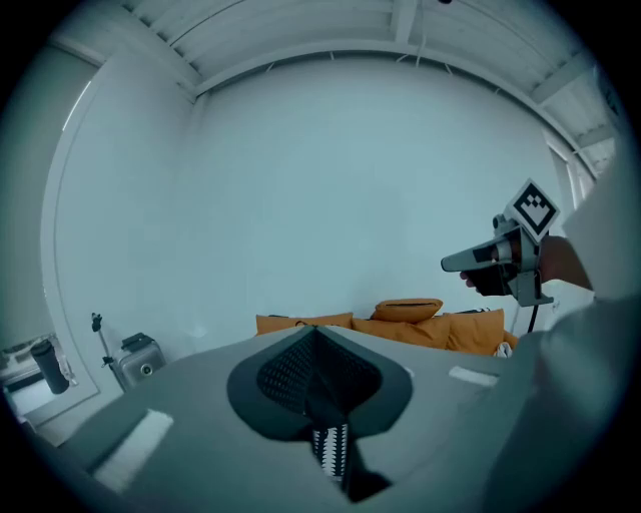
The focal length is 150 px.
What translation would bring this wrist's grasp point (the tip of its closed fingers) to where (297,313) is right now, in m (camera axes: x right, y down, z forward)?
(-0.150, 0.326, 0.830)

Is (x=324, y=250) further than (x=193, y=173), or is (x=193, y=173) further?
(x=193, y=173)

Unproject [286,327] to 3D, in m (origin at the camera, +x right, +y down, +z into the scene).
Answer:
(-0.181, 0.399, 0.775)

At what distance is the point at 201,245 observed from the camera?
102.5 cm

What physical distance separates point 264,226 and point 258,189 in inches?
10.39

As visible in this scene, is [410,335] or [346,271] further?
[346,271]

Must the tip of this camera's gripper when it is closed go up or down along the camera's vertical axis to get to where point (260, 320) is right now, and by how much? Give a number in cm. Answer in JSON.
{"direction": "down", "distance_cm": 33.5}

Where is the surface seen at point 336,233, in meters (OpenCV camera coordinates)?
(0.095, -0.122, 0.875)

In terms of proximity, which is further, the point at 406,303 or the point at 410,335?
the point at 406,303

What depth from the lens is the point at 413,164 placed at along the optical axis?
772 mm

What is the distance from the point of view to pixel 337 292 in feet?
2.928

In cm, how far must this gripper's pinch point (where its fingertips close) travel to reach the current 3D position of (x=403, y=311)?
77.3

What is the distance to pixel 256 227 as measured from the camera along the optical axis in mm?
951

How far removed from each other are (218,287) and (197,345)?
2.423ft

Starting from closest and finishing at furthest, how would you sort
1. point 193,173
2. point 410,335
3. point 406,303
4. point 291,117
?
1. point 410,335
2. point 406,303
3. point 291,117
4. point 193,173

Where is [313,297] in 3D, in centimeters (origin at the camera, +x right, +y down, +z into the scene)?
(-3.6, 26.3, 91.7)

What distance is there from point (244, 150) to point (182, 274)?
1166 mm

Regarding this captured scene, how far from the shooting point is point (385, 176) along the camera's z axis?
0.807 m

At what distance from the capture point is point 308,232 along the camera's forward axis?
0.900m

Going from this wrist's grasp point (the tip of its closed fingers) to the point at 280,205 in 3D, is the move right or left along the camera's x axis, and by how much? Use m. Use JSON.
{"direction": "left", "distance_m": 0.255}

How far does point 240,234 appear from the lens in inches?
38.23

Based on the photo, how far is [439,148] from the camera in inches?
28.70

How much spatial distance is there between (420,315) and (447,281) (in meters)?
0.316

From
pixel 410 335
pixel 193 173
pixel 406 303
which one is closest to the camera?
pixel 410 335

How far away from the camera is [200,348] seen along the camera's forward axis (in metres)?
1.101

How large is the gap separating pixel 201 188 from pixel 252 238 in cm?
68.6

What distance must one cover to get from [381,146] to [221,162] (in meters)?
1.178
